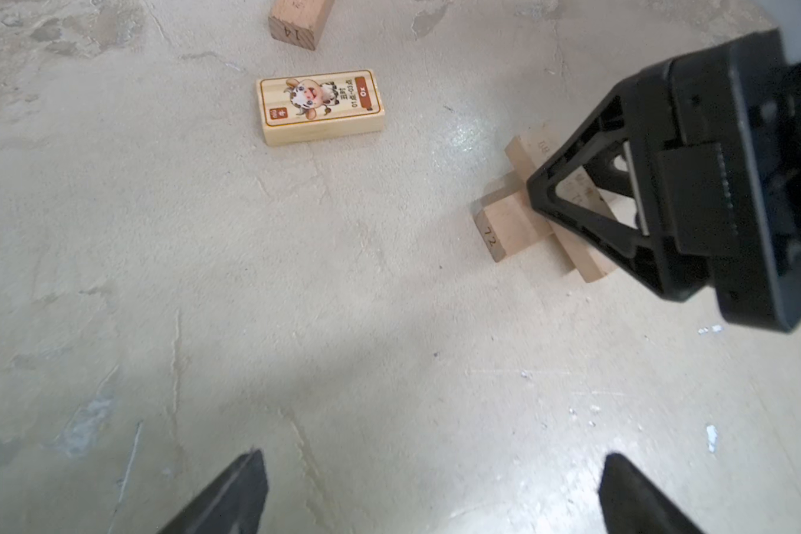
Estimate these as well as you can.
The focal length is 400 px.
To reach the printed block at <321, 107> starting at the tower at <515, 229>, which would be the wrong way to move in the image, right or left? right
If a laser pointer's dot moved from the tower at <515, 229> to the printed block at <321, 107> on a screen displaying this picture, would it travel right or left? left
Scrolling through this picture from its upper end, which of the printed block at <321, 107> or the tower at <515, 229> do you come across first? the printed block
In OpenGL-style texture coordinates with v = 0 at the bottom of the image, which has the greater v, the tower at <515, 229> or the printed block at <321, 107>? the printed block
